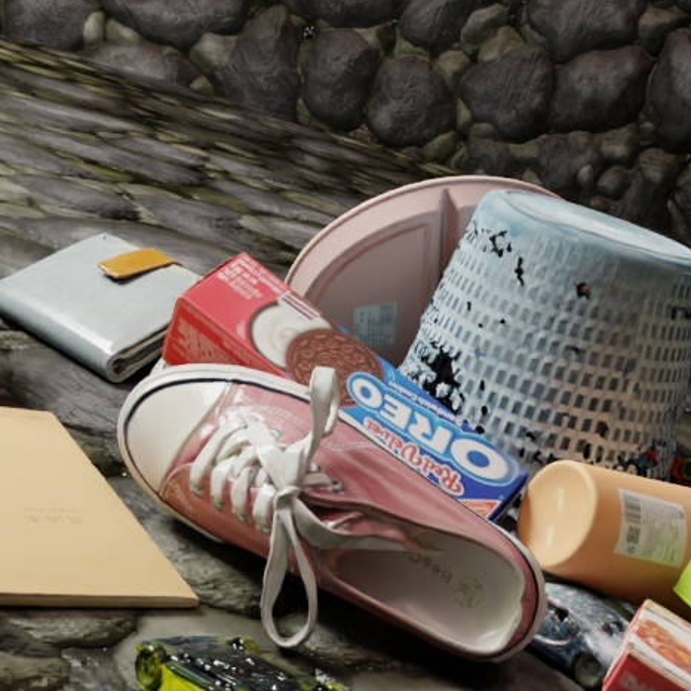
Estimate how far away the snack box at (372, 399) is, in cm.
73.9
